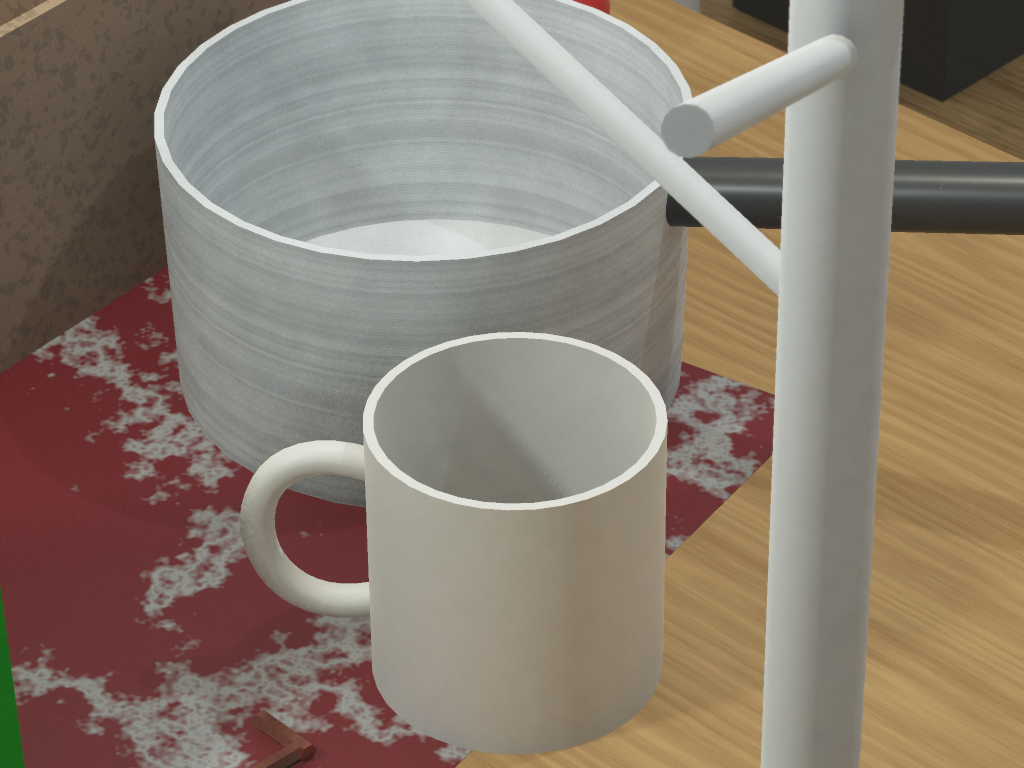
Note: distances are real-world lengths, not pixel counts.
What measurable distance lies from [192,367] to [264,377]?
0.044 m

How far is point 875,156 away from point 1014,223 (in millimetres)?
418

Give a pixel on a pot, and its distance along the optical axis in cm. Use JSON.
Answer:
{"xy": [436, 177], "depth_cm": 131.0}

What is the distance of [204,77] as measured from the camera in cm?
123.8

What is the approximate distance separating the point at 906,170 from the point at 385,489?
0.197 m

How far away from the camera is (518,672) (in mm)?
1078

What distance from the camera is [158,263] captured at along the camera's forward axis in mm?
1299

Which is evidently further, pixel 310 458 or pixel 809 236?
pixel 310 458

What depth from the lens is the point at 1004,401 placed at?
1235 millimetres

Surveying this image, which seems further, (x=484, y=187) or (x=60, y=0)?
(x=484, y=187)

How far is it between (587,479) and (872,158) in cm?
41.9

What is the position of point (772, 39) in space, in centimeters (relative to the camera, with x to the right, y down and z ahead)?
(22.1, -29.2, 323.8)

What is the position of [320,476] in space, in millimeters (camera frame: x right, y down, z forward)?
(-60, 29, 1190)

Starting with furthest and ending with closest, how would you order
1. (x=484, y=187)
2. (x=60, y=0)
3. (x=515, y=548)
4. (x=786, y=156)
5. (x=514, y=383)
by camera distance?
1. (x=484, y=187)
2. (x=60, y=0)
3. (x=514, y=383)
4. (x=515, y=548)
5. (x=786, y=156)

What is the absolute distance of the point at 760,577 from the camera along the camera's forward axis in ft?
3.811

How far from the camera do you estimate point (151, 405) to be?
1237mm

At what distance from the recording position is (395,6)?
1.272 metres

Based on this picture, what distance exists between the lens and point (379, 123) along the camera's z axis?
4.251 ft
